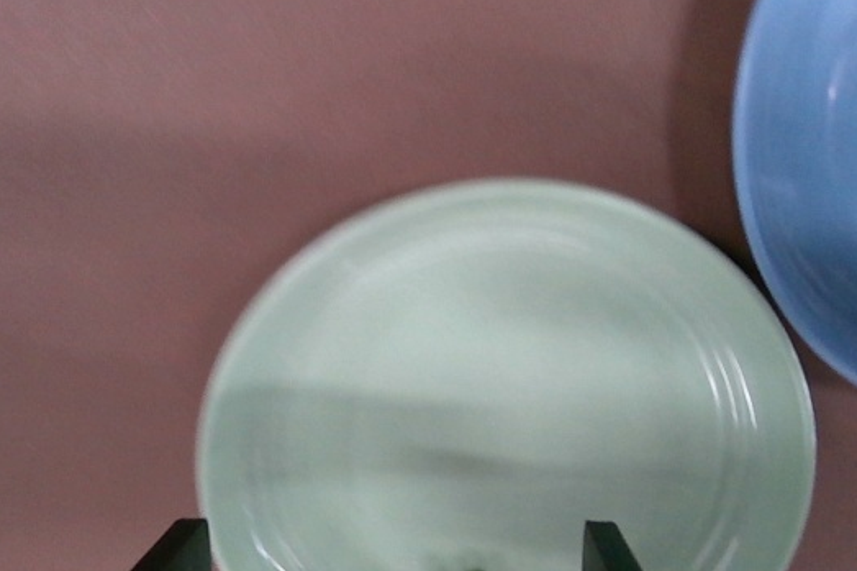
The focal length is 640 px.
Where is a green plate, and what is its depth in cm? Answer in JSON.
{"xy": [507, 374], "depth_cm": 21.7}
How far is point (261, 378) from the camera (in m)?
0.21
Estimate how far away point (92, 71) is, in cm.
19.6
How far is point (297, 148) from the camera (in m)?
0.20
